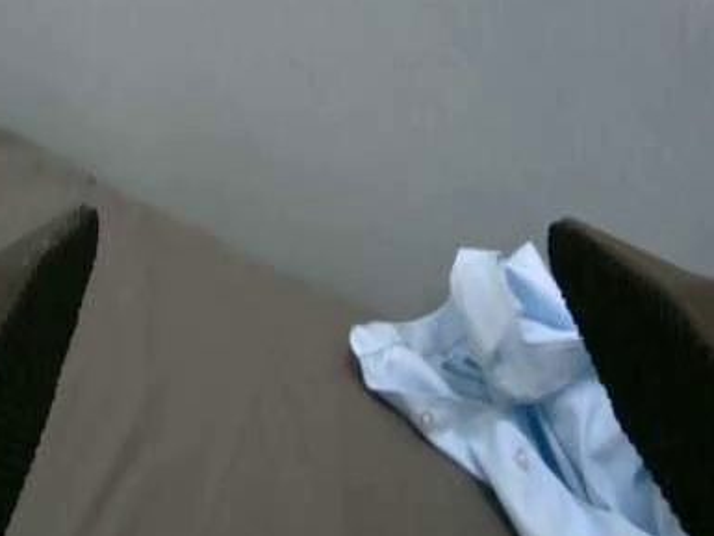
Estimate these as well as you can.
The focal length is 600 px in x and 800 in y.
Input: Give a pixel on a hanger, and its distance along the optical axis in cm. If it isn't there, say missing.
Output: missing
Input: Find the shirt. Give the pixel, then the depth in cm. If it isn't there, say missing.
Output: (523, 440), 44.2 centimetres
